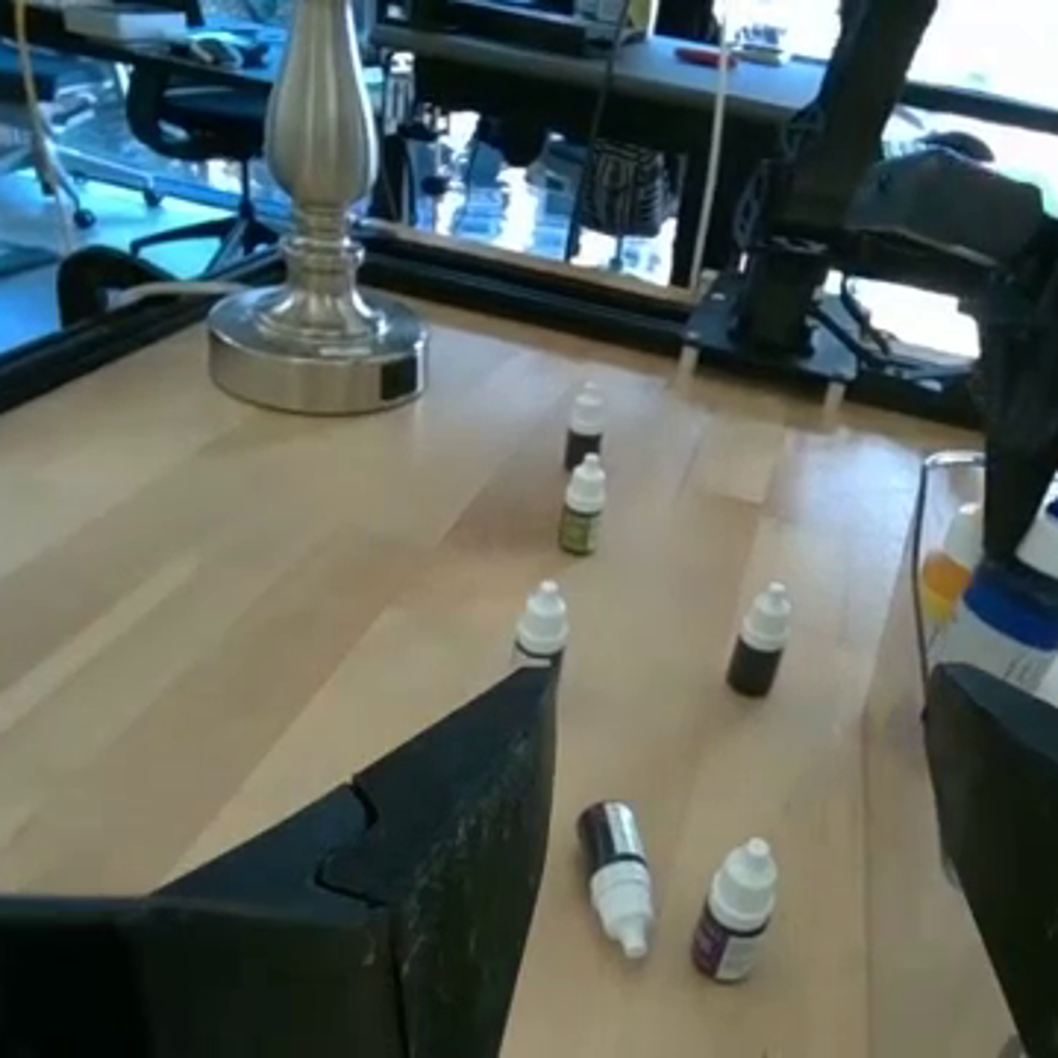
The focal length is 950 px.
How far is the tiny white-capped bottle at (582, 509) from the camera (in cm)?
46.1
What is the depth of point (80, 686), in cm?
33.0
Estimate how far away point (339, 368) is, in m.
0.530
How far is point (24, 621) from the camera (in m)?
0.353
